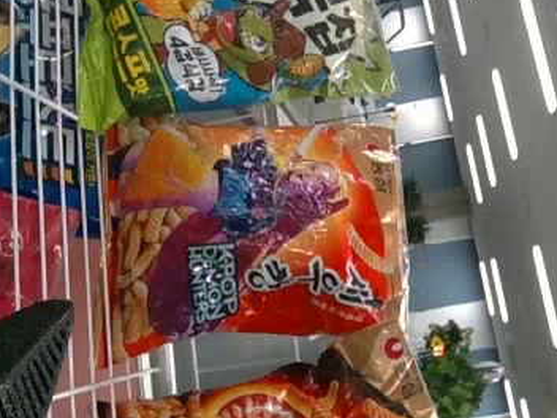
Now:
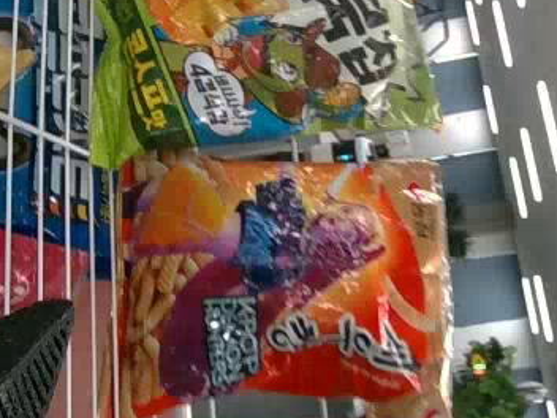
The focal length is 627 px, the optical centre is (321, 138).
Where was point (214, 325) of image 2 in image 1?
[197, 269]
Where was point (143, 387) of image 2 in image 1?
[133, 326]
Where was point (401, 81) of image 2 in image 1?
[360, 53]
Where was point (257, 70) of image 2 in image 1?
[230, 42]
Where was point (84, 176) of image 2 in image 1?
[69, 144]
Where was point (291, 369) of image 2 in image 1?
[267, 308]
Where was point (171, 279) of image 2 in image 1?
[157, 230]
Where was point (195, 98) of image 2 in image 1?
[174, 68]
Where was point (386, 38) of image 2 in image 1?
[347, 14]
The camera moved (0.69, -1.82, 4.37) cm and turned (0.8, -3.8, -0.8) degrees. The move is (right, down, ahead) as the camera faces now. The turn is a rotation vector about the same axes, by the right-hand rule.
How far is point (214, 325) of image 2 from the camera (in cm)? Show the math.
In image 1: (197, 269)
Lens distortion: small
Without the rotation = (197, 269) rotated by (-0.8, 3.8, 0.8) degrees = (238, 275)
Parallax in y = 275 - 325 = -50 px
Pixels from centre = 275 - 138 = 137 px
Depth = (focal length * move down - pixels from centre * move ahead) / parallax = (627 * (-1.82) - 137 * 4.37) / (-50) = (-1141.14 - 598.69) / (-50) = -1739.83 / (-50) = 34.8 cm
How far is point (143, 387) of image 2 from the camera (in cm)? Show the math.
In image 1: (133, 326)
Lens distortion: small
Without the rotation = (133, 326) rotated by (-0.8, 3.8, 0.8) degrees = (174, 330)
Parallax in y = 330 - 387 = -57 px
Pixels from centre = 330 - 138 = 192 px
Depth = (focal length * move down - pixels from centre * move ahead) / parallax = (627 * (-1.82) - 192 * 4.37) / (-57) = (-1141.14 - 839.04) / (-57) = -1980.18 / (-57) = 34.7 cm
